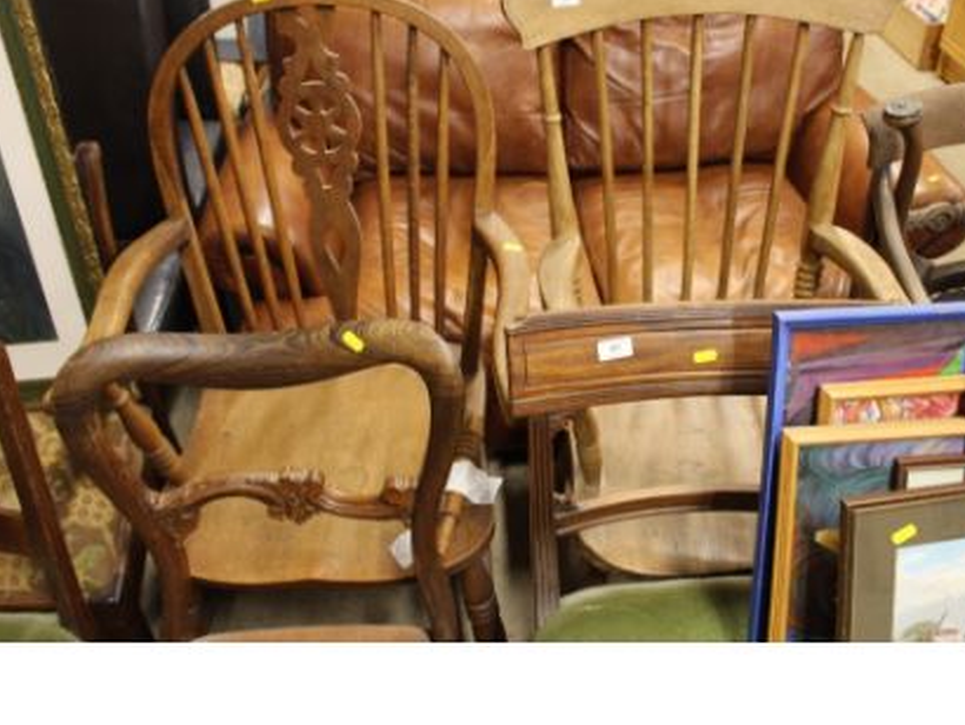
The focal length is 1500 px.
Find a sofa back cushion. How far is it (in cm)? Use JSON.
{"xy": [460, 15], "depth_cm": 267.3}
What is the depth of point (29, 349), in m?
2.440
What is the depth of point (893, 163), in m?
2.159
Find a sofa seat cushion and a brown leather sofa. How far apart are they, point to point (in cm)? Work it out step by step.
Sofa seat cushion: at (704, 234), depth ≈ 262.8 cm
Brown leather sofa: at (521, 114), depth ≈ 273.3 cm
Gap across the image ≈ 39.1 cm
Depth gap = 273.3 - 262.8 = 10.5 cm
Straight-line distance = √(gap across the image² + depth gap²) = √(39.1² + 10.5²) = 40.5 cm
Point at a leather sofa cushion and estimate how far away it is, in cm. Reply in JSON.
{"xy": [460, 215], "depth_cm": 271.2}
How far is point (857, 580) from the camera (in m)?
1.646
